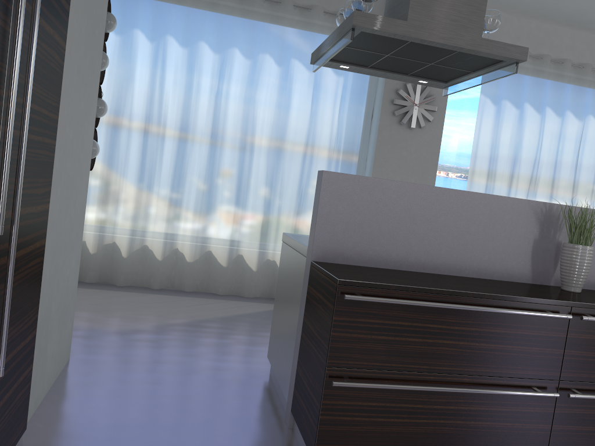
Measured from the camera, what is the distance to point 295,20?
535 centimetres

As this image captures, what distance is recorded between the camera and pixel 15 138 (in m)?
1.52

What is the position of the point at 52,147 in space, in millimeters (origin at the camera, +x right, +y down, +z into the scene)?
(-921, -282, 1933)

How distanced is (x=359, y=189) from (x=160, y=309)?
2.66m

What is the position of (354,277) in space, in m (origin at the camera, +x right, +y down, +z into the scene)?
(0.24, 0.23, 2.18)

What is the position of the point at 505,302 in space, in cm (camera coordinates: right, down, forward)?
(90, 35, 223)

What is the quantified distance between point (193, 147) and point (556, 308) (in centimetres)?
387

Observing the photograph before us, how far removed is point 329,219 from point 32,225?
4.28 feet

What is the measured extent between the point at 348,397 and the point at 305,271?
0.70m

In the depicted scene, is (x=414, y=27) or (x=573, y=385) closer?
(x=573, y=385)

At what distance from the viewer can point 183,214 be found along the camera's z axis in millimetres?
5289

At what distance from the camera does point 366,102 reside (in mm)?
5533

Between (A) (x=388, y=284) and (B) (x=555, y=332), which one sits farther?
(B) (x=555, y=332)

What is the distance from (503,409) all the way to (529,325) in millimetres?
390

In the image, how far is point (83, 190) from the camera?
9.66 ft

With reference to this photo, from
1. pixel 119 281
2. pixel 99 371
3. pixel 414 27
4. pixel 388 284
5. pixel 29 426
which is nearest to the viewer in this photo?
pixel 388 284

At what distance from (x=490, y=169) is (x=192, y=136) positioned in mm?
3370

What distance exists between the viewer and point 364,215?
2562mm

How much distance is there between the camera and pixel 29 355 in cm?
197

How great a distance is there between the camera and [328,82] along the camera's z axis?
5478mm

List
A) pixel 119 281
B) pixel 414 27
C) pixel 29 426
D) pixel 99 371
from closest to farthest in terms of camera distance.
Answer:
pixel 29 426 < pixel 414 27 < pixel 99 371 < pixel 119 281

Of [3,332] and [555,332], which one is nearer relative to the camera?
[3,332]

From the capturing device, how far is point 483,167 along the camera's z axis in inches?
232
